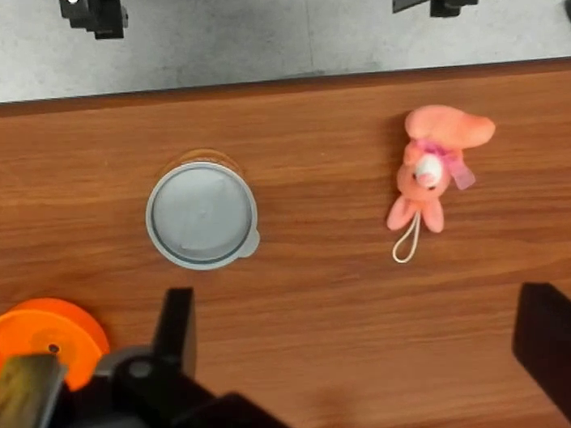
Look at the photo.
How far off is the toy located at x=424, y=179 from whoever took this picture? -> 0.385 meters.
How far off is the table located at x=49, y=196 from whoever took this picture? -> 0.386 meters.
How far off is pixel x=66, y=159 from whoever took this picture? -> 0.382 meters.
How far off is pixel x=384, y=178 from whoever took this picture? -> 0.409 meters.
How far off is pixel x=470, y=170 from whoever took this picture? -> 0.414 meters.
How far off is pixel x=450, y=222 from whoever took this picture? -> 0.422 meters.
